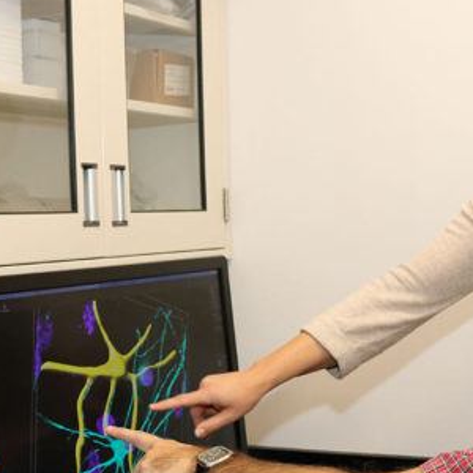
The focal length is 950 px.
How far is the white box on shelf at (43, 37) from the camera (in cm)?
170.5
